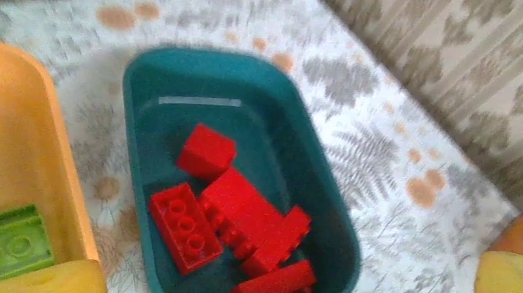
(1) Estimate the left/right move needed to align the gripper with the long red lego @ (188, 235).
A) left 74 mm
B) right 74 mm
Solution: A) left 74 mm
(2) Tell me how much farther the gripper must advance to line up with the long red lego @ (188, 235).
A) 82 mm
B) 167 mm
Solution: B) 167 mm
